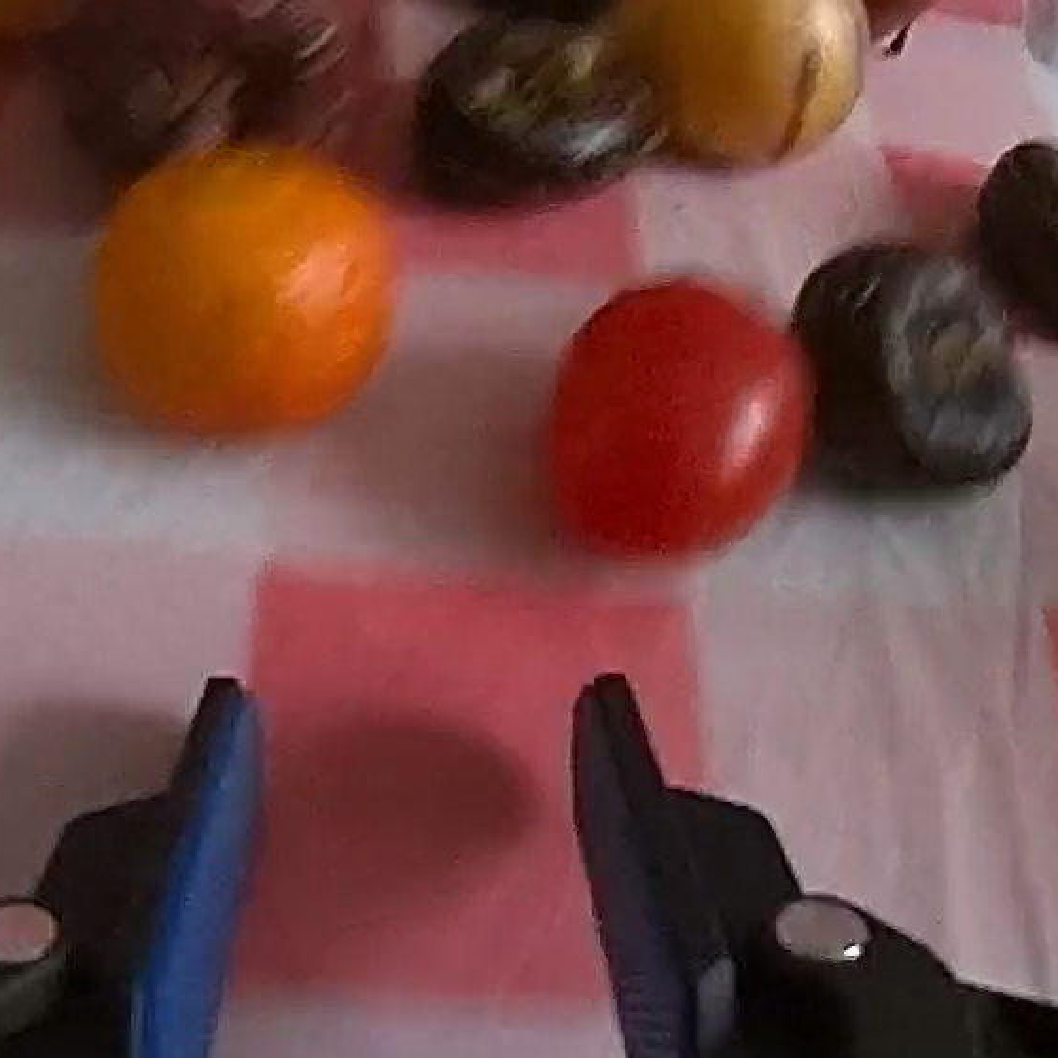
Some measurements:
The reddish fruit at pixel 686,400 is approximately 34 millimetres in width.
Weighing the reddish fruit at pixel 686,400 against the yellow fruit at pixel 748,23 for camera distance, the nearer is the reddish fruit.
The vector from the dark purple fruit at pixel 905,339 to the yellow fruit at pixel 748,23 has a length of 68 millimetres.
